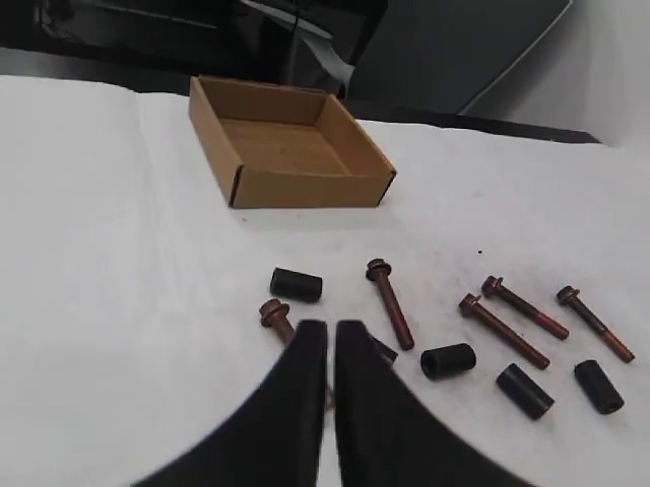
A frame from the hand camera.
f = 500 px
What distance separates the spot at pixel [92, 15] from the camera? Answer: 94.3 in
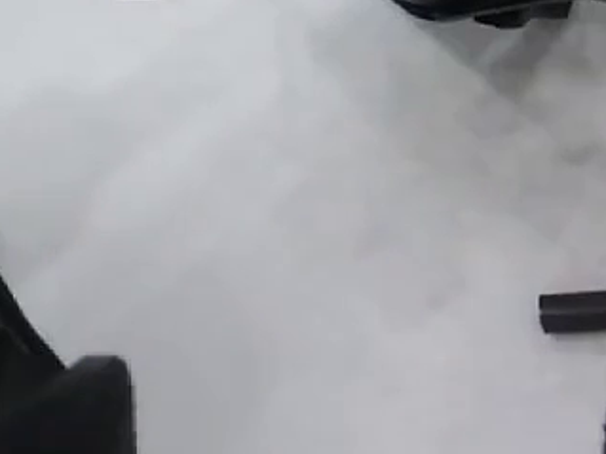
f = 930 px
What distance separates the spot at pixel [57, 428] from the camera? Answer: 3.9 in
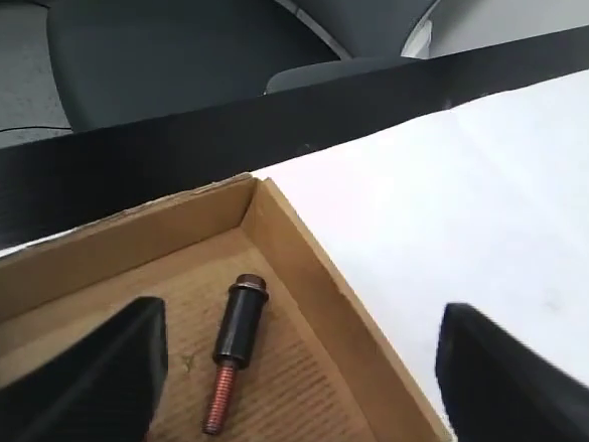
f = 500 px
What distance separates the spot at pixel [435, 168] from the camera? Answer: 14.0 in
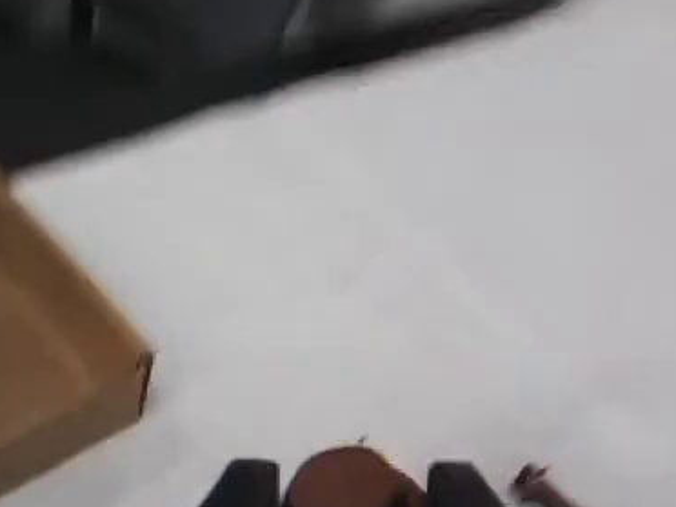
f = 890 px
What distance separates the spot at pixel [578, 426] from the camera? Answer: 17.9 in
